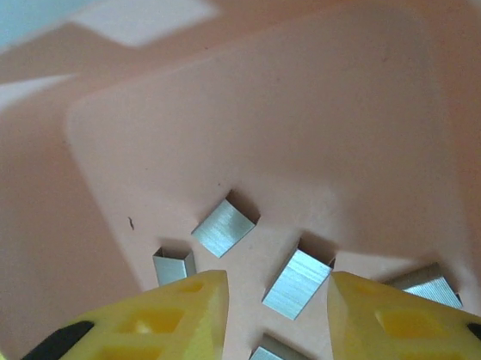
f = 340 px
- What left/right and up/down correction puts the pink tray seen at (344, 131) dead ahead of the jaws (mm)?
- right: 17 millimeters, up: 41 millimeters
